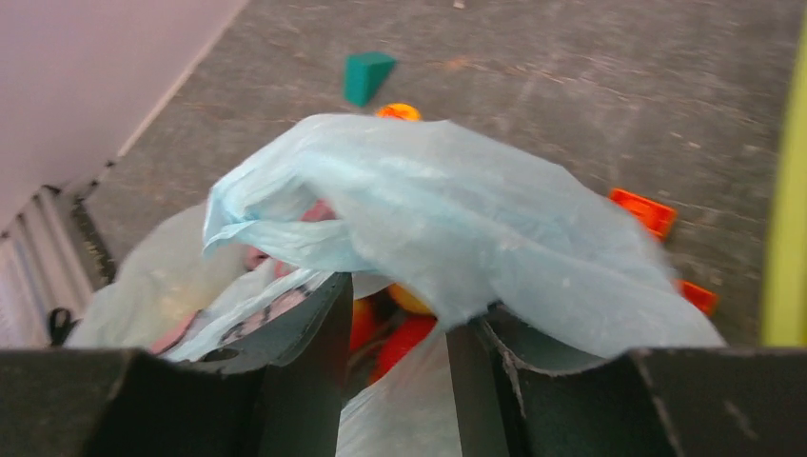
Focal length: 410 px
1. Taking horizontal pixel position as a number rising toward the right, does the orange block at column 657, row 214 score higher than the teal block at column 368, row 67?
[A] yes
[B] no
A
2. Is it false or true that the orange block at column 657, row 214 lies on the side of the teal block at column 368, row 67 opposite the left?
[A] false
[B] true
B
3. Suppose a leash fixed at the camera lets a toy go as far as the teal block at column 368, row 67 at most. Could the toy get to the orange block at column 657, row 214?
[A] no
[B] yes
B
